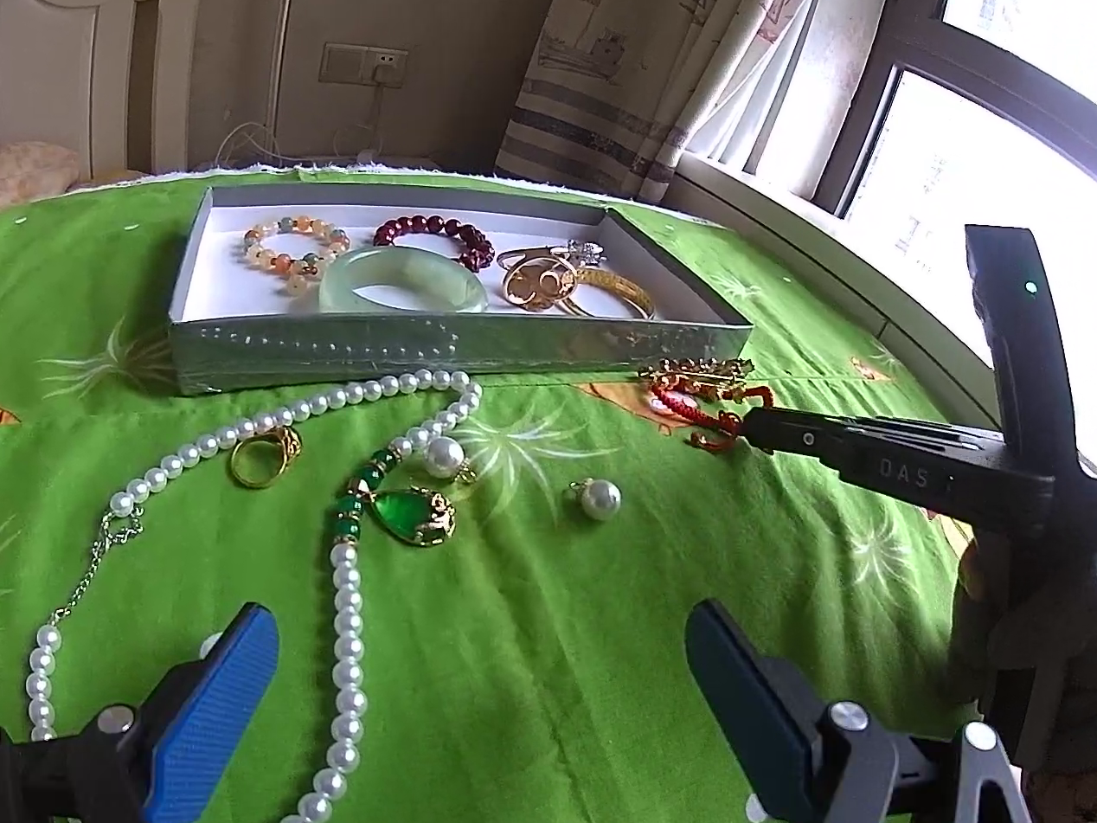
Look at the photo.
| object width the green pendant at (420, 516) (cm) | 2.3 |
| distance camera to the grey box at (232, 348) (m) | 0.172 |
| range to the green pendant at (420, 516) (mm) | 160 |
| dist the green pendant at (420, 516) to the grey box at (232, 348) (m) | 0.091 |
